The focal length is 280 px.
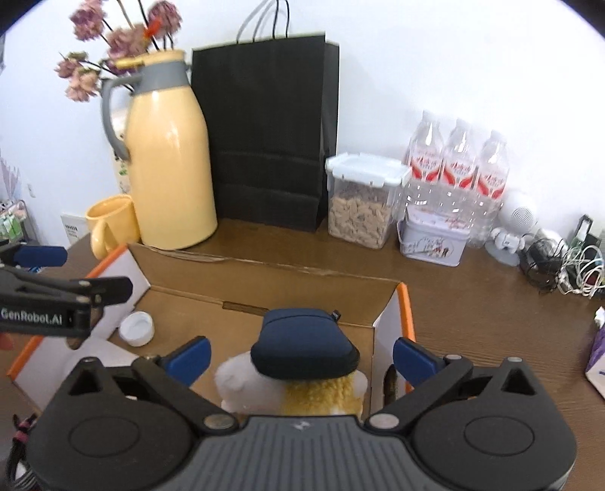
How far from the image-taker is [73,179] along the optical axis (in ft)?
2.533

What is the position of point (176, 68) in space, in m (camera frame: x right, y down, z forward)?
(-0.178, -0.289, 0.289)

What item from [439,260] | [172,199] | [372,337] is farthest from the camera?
[439,260]

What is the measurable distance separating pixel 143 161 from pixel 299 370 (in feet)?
1.144

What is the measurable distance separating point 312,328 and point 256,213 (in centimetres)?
33.7

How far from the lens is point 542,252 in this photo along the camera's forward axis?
15.20 inches

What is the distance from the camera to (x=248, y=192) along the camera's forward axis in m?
0.470

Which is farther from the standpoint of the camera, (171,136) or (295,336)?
(171,136)

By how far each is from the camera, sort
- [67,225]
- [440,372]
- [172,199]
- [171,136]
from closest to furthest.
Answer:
[440,372] → [171,136] → [172,199] → [67,225]

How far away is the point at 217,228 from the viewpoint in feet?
1.585

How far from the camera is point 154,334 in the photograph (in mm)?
282

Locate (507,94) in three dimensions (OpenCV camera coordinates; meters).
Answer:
(0.359, -0.314, 0.316)

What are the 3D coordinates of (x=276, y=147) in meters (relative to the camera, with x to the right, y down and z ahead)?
(-0.040, -0.200, 0.414)

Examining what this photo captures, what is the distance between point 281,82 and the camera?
34.8 cm

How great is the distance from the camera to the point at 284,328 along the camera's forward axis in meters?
0.200

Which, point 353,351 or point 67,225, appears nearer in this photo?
point 353,351

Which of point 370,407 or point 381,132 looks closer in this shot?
point 370,407

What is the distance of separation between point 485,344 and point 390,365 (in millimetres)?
160

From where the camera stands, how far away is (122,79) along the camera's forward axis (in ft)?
0.810

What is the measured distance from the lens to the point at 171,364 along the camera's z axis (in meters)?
0.094

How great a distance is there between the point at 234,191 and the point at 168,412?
1.537ft

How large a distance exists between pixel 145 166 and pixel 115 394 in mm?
372

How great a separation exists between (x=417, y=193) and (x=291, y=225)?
22.4 cm
